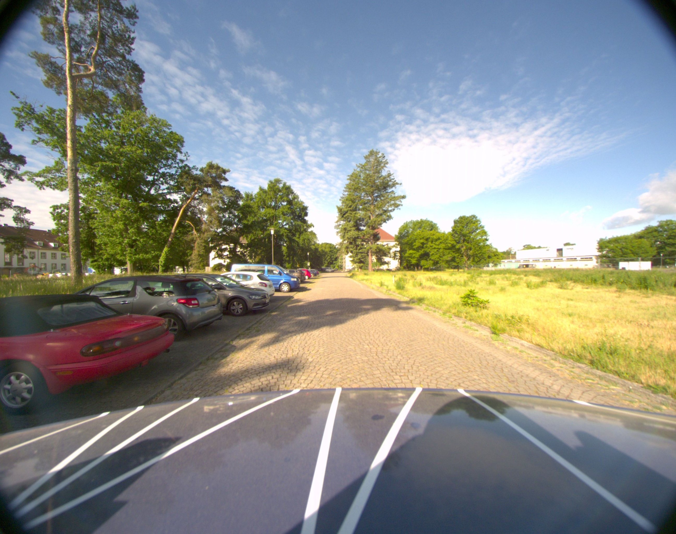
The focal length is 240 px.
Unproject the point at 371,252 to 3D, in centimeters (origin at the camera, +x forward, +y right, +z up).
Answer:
(5726, 778, 421)

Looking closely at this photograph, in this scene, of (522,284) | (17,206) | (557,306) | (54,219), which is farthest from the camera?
(54,219)

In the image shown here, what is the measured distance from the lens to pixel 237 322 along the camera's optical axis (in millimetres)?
7844

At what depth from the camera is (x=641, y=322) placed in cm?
652

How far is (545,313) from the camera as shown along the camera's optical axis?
26.2 feet

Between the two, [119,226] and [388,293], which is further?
[119,226]

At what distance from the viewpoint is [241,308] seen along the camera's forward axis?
7.98m

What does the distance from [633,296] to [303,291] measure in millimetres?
18283

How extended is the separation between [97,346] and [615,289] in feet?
61.1

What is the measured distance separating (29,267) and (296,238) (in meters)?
80.7

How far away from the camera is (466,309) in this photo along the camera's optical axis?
24.7 ft

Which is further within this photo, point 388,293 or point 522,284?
point 522,284

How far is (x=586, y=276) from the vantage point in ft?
52.4

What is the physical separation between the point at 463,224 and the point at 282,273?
40.7 meters

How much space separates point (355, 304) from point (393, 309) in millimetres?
1900

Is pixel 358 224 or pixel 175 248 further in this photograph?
pixel 358 224

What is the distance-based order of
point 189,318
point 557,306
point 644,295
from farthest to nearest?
point 644,295 > point 557,306 > point 189,318

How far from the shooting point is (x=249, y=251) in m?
59.5

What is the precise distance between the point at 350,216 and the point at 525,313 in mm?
50033

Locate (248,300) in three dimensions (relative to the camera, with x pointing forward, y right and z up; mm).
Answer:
(8100, -3085, -1049)

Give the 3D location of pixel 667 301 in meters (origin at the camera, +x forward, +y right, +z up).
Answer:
(9.83, 13.60, -1.30)

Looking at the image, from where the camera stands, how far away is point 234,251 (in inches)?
2151

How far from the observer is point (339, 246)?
204 feet
